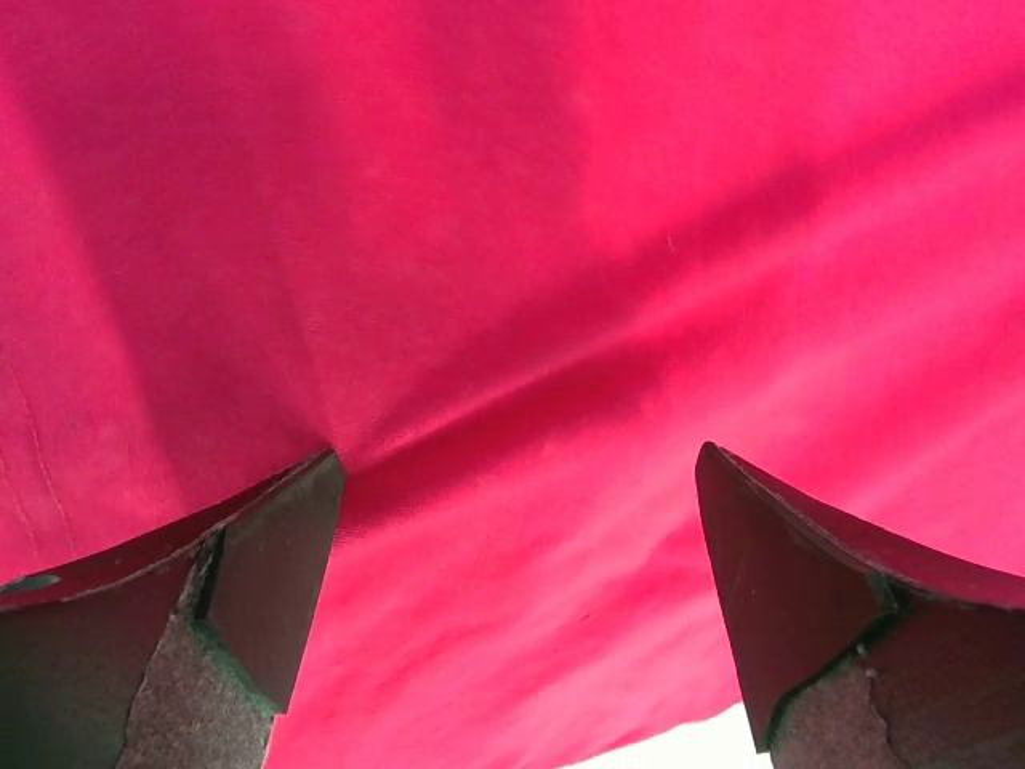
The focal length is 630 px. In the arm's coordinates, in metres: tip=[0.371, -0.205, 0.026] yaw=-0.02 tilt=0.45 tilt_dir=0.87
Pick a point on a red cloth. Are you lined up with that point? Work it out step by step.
Red cloth: pixel (506, 249)
Spot straight below the gripper: (514, 464)
Offset right in the image ≈ 0.002 m
Offset up in the image ≈ 0.050 m
Image right, in the arm's axes = (cos(yaw), sin(yaw)) = (cos(-0.02), sin(-0.02)) = (1.000, -0.020)
Image up, in the arm's axes = (-sin(yaw), cos(yaw)) = (0.020, 1.000)
Move = offset right × image right + offset up × image up = 0.002 × (1.000, -0.020) + 0.050 × (0.020, 1.000) = (0.003, 0.050) m
New position = tip + move = (0.371, -0.205) + (0.003, 0.050) = (0.374, -0.155) m
Length of the move = √(0.003² + 0.050²) = 0.050 m
Lined up (within 0.02 m)? 0.050 ≥ 0.02, so no
